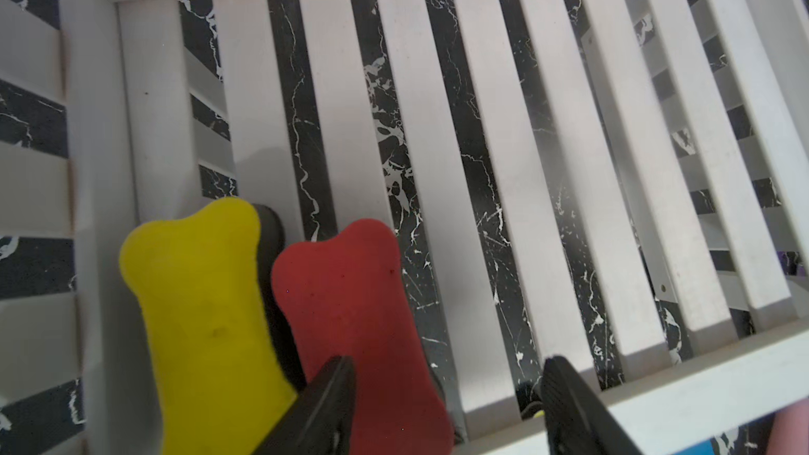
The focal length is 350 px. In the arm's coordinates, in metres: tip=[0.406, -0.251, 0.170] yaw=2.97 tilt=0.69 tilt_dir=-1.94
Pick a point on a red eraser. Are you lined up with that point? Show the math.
Red eraser: at (351, 321)
Going straight down, the gripper lands at: (439, 349)
Gap right in the picture ≈ -0.029 m
Gap up in the picture ≈ 0.012 m
Picture right, in the arm's axes = (cos(yaw), sin(yaw)) = (cos(2.97), sin(2.97)) = (-0.985, 0.171)
Picture up, in the arm's axes = (-sin(yaw), cos(yaw)) = (-0.171, -0.985)
Move = gap right × picture right + gap up × picture up = -0.029 × (-0.985, 0.171) + 0.012 × (-0.171, -0.985) = (0.027, -0.017) m
Goal = tip + move = (0.406, -0.251) + (0.027, -0.017) = (0.433, -0.268) m
Distance to move = √(0.027² + (-0.017)²) = 0.032 m
Lined up (within 0.02 m)? 0.032 ≥ 0.02, so no
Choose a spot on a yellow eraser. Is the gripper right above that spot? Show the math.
Yellow eraser: at (200, 332)
Going straight down, the gripper lands at: (439, 349)
Gap right in the picture ≈ -0.069 m
Gap up in the picture ≈ 0.010 m
Picture right, in the arm's axes = (cos(yaw), sin(yaw)) = (cos(2.97), sin(2.97)) = (-0.985, 0.171)
Picture up, in the arm's axes = (-sin(yaw), cos(yaw)) = (-0.171, -0.985)
Move = gap right × picture right + gap up × picture up = -0.069 × (-0.985, 0.171) + 0.010 × (-0.171, -0.985) = (0.066, -0.022) m
Goal = tip + move = (0.406, -0.251) + (0.066, -0.022) = (0.472, -0.273) m
Distance to move = √(0.066² + (-0.022)²) = 0.070 m
Lined up (within 0.02 m)? 0.070 ≥ 0.02, so no
